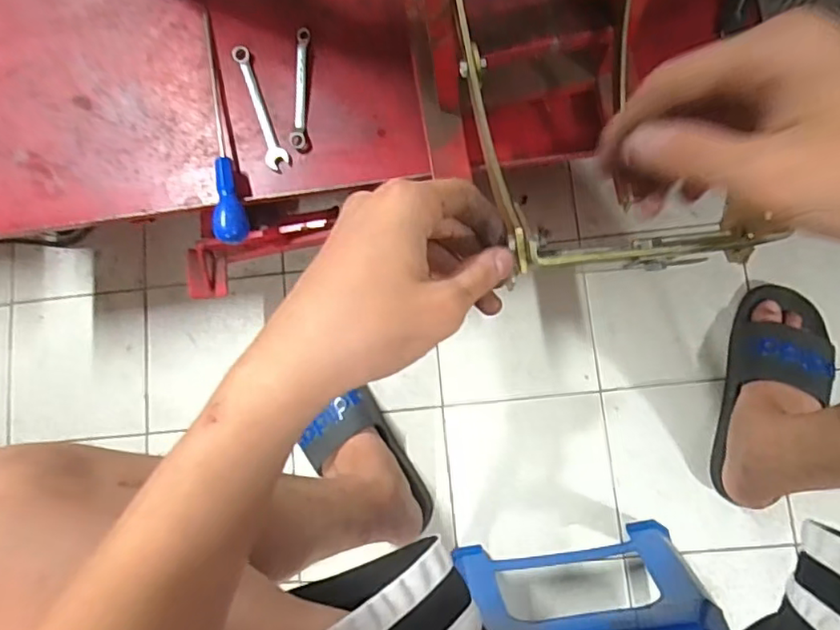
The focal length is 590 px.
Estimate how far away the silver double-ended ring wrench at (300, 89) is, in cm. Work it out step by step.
Edges: (300, 27), (299, 153)
Actual span across the line of sight ≈ 13.5 cm
Span in the image = √((300 − 299)² + (153 − 27)²) = 126 px
Distance = focal length × actual span / span in the image = 590 × 13.5 / 126 = 63.2 cm
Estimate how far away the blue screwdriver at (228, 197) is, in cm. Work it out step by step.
Edges: (207, 14), (218, 241)
Actual span across the line of sight ≈ 23.9 cm
Span in the image = √((218 − 207)² + (241 − 14)²) = 227 px
Distance = focal length × actual span / span in the image = 590 × 23.9 / 227 = 62.1 cm
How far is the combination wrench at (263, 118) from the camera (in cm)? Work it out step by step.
Edges: (234, 47), (281, 171)
Actual span across the line of sight ≈ 14.4 cm
Span in the image = √((281 − 234)² + (171 − 47)²) = 133 px
Distance = focal length × actual span / span in the image = 590 × 14.4 / 133 = 63.9 cm
